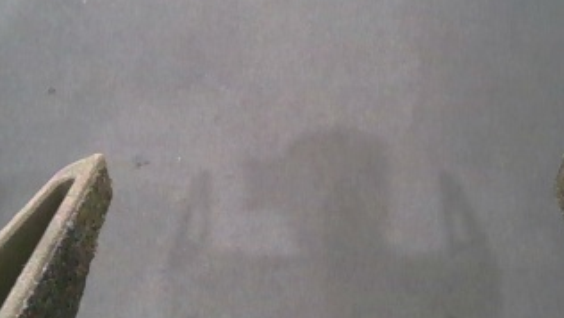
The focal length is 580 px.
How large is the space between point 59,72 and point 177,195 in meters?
0.085

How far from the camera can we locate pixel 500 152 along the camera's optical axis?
0.246 m

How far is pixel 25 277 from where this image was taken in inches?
3.42

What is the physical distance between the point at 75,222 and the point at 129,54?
18.1cm

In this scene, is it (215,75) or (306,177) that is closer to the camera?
(306,177)

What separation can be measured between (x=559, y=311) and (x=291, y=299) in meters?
0.102

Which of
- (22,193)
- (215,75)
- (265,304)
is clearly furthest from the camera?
(215,75)

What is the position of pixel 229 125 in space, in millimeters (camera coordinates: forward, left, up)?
(254, 23, 14)

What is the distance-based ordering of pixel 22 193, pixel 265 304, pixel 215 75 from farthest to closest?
pixel 215 75 → pixel 22 193 → pixel 265 304

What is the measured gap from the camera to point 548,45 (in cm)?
27.0

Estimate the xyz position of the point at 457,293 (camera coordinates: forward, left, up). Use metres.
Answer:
(0.220, -0.067, -0.052)

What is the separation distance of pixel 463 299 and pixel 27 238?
0.558ft

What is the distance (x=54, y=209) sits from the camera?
10.4 centimetres

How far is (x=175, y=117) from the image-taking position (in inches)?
10.09

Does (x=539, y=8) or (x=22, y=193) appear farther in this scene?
(x=539, y=8)

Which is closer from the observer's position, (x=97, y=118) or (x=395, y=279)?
(x=395, y=279)

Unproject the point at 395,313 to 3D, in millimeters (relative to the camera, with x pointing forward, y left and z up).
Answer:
(217, -43, -59)

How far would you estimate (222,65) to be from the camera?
0.268 metres

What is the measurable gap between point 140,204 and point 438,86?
0.458ft

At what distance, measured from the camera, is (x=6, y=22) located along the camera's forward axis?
281mm

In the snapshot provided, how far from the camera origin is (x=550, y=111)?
255 millimetres

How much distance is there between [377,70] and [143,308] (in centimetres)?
14.4

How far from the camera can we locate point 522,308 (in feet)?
0.711
